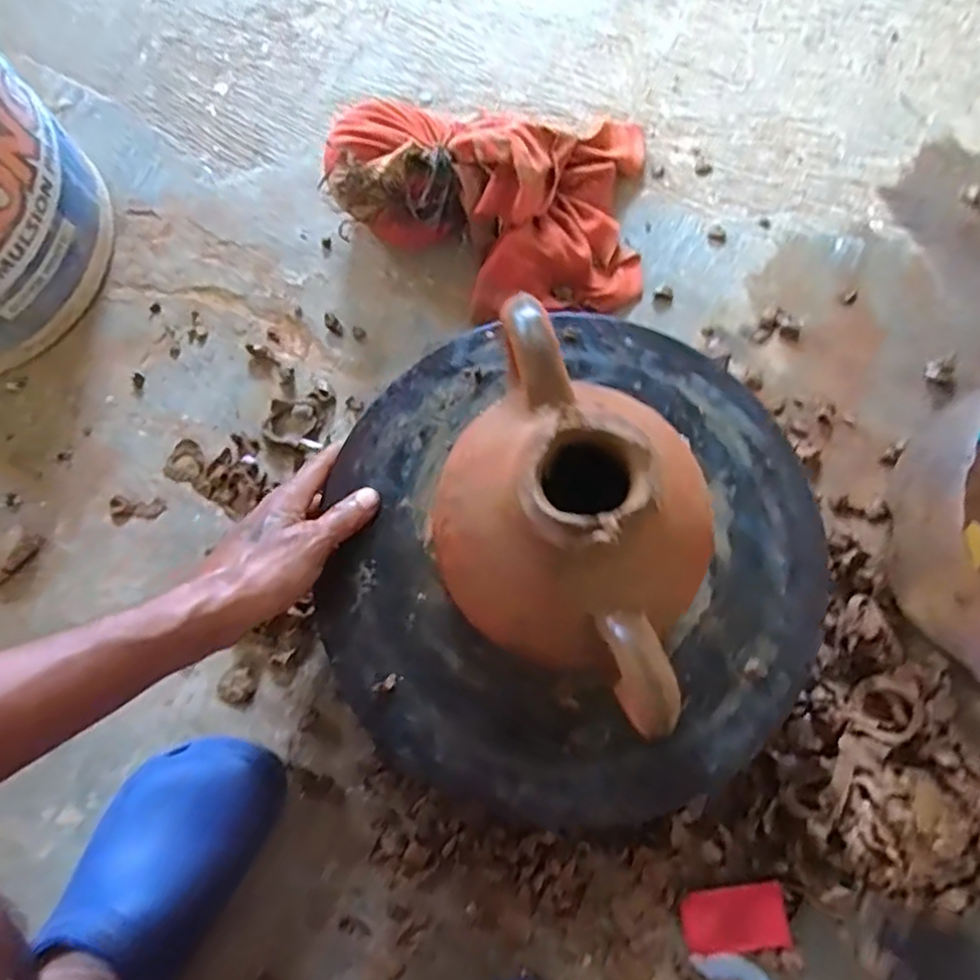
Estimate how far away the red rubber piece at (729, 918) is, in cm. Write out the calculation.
Edges: (681, 928), (787, 915)
Physical size ~ 7.6 cm
Size in pixels = sqrt((787 - 681)**2 + (928 - 915)**2) = 107 px
Focal length ~ 670 px
Depth = focal length * physical size / size in pixels = 670 * 7.6 / 107 = 47.6 cm
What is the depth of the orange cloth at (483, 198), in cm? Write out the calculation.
Edges: (325, 143), (643, 172)
Physical size ~ 26.8 cm
Size in pixels = sqrt((643 - 325)**2 + (172 - 143)**2) = 319 px
Depth = focal length * physical size / size in pixels = 670 * 26.8 / 319 = 56.3 cm
